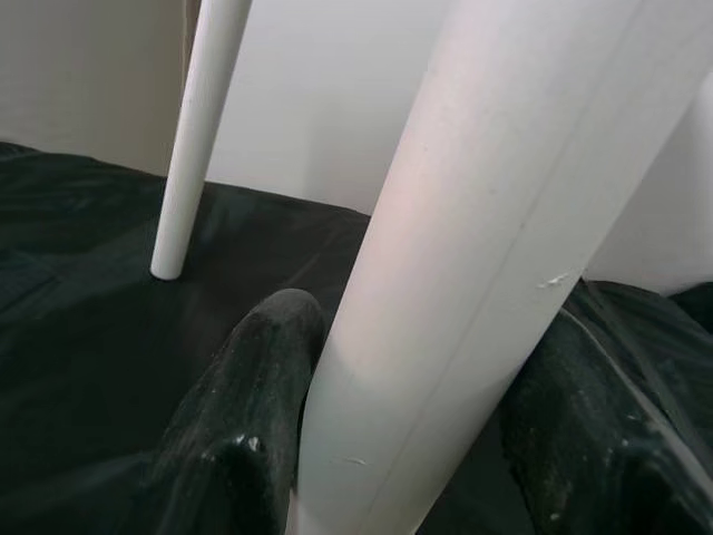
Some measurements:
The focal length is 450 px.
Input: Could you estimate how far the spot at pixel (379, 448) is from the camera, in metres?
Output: 0.072 metres
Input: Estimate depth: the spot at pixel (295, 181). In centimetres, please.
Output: 55.8 centimetres
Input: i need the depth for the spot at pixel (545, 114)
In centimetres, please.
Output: 5.5 centimetres
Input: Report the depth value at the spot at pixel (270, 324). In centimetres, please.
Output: 7.3 centimetres
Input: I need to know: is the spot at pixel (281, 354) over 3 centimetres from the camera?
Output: yes
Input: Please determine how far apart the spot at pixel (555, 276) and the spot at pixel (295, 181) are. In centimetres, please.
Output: 51.6 centimetres
